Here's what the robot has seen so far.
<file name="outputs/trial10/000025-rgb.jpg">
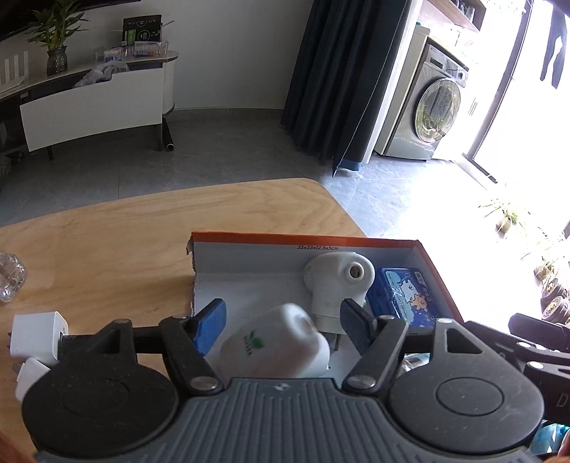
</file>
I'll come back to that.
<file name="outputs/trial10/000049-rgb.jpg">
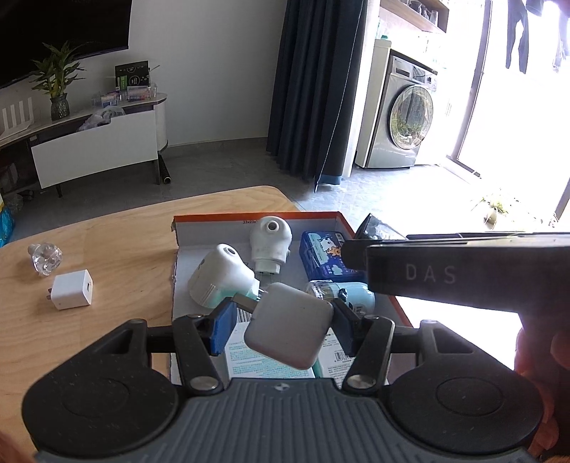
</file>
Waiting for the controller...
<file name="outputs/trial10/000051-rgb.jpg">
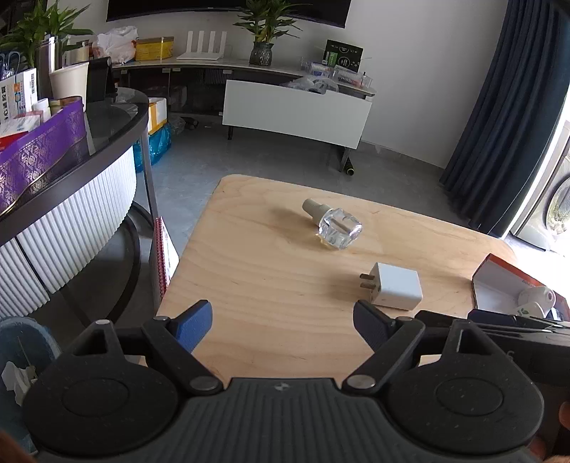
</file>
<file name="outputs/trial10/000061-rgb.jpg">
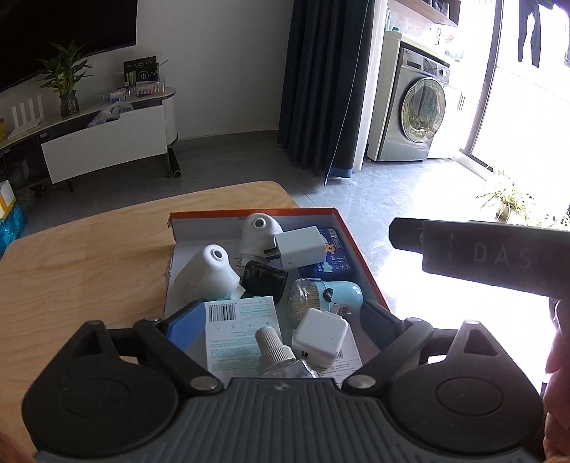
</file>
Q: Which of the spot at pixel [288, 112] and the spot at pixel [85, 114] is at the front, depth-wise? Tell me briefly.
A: the spot at pixel [85, 114]
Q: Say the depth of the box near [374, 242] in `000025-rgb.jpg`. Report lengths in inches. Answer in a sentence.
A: The box near [374, 242] in `000025-rgb.jpg` sits about 9.3 inches away.
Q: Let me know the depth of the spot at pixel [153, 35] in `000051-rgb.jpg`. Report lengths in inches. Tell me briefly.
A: Roughly 39.3 inches.
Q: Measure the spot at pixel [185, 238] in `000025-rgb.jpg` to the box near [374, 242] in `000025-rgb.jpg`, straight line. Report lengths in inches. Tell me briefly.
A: About 7.2 inches.
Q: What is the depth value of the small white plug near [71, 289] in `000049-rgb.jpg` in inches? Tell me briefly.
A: Maybe 8.8 inches.
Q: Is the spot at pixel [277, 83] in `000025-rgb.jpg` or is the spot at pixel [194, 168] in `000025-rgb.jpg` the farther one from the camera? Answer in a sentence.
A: The spot at pixel [277, 83] in `000025-rgb.jpg` is deeper.
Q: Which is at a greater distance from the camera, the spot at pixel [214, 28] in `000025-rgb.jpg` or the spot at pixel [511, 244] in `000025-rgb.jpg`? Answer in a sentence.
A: The spot at pixel [511, 244] in `000025-rgb.jpg`, it's more distant.
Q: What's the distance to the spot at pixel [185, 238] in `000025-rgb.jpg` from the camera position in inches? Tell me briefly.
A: Close to 10.0 inches.
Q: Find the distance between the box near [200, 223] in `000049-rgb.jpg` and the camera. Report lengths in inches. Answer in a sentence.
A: That's 12.7 inches.
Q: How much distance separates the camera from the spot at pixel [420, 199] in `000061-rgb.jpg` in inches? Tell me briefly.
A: Close to 52.8 inches.
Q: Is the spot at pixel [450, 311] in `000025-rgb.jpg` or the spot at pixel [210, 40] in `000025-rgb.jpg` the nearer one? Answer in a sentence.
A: It's the spot at pixel [450, 311] in `000025-rgb.jpg`.
